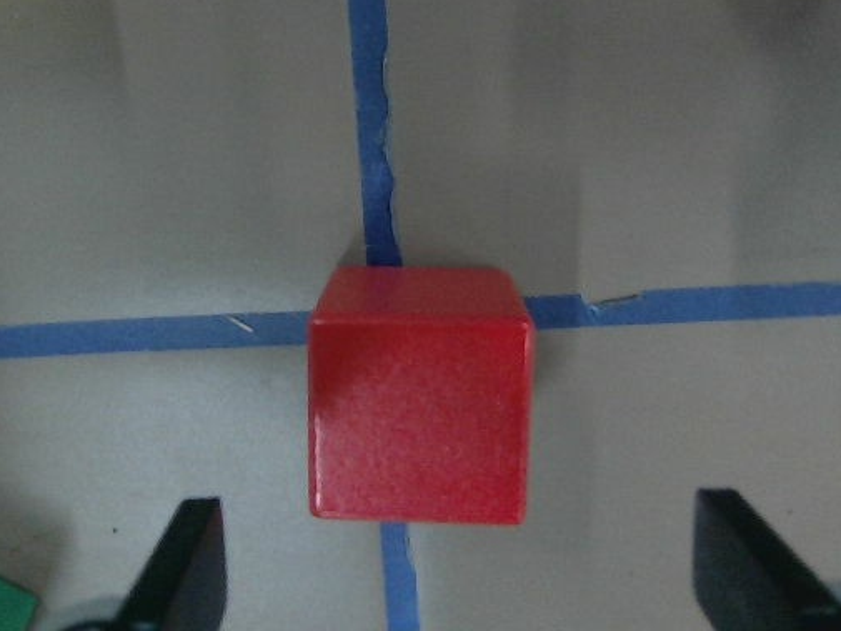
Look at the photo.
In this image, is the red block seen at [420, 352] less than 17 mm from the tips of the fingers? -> No
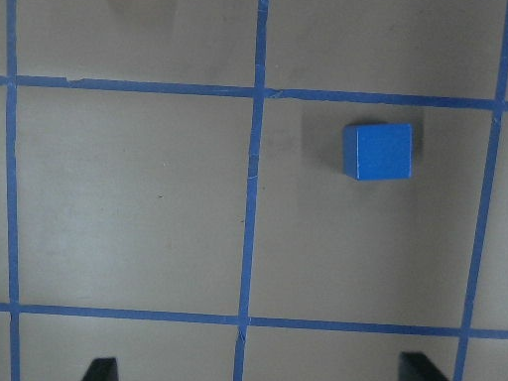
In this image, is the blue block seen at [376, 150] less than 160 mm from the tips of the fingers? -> No
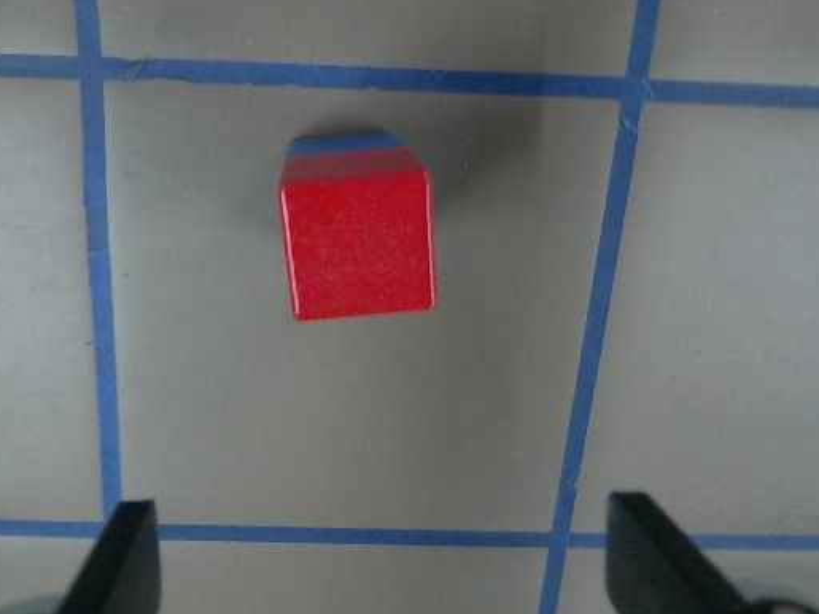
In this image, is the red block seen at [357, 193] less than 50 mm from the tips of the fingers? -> No
